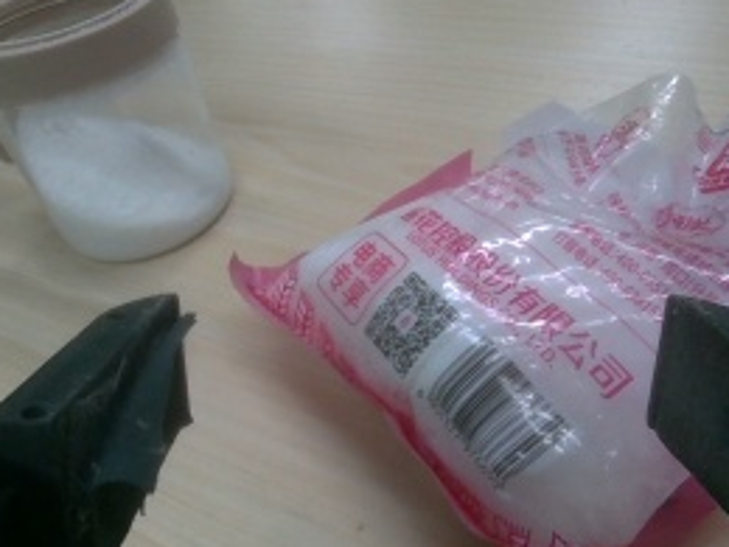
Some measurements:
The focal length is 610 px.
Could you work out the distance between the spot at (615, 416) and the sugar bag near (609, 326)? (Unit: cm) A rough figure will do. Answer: approx. 2 cm
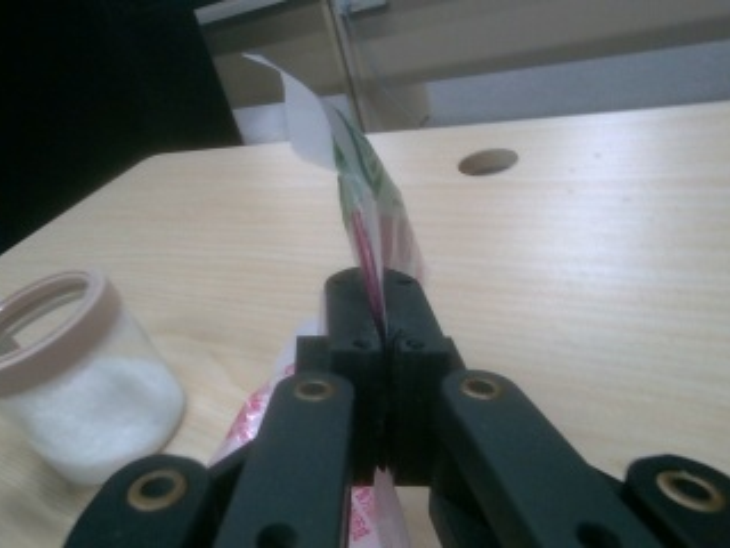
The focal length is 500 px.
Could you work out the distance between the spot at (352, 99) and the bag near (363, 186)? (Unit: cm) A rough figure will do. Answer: approx. 185 cm
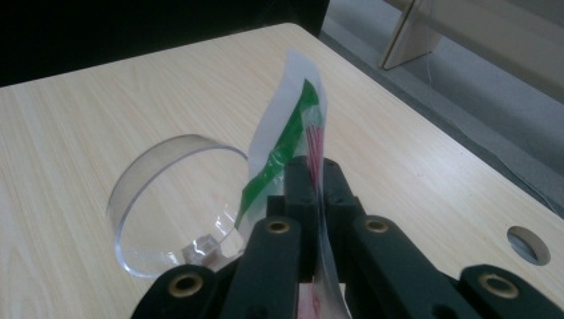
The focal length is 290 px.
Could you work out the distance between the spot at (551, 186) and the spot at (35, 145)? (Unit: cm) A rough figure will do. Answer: approx. 197 cm
